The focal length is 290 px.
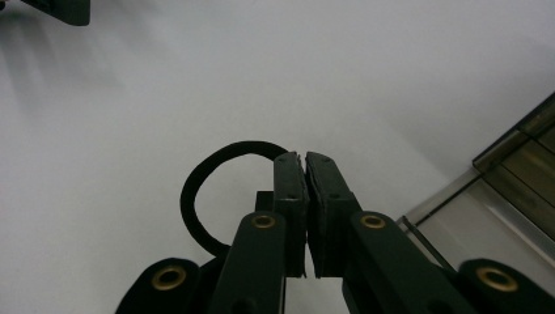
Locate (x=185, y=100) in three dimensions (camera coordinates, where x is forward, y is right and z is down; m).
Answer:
(0.207, -0.067, -0.041)

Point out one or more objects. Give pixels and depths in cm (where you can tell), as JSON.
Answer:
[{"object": "ring", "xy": [187, 196]}, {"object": "box", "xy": [516, 162], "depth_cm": 14.4}]

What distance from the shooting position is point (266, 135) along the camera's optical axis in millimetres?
188

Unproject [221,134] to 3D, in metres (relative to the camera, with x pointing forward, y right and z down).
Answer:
(0.191, -0.037, -0.015)

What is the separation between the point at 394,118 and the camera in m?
0.19

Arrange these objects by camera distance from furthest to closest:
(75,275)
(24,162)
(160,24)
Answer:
(160,24) → (24,162) → (75,275)

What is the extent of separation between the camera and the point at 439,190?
0.535ft

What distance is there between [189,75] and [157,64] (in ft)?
0.10

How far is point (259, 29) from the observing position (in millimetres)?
242

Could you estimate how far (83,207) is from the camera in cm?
17.1

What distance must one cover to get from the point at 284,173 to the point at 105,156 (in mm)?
155

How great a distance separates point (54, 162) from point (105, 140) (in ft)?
0.11

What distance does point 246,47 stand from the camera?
0.23 m

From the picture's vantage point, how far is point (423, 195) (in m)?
0.16

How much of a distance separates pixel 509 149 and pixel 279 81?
0.14 metres

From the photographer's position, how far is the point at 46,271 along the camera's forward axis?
153 mm

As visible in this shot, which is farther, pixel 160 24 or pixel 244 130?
pixel 160 24
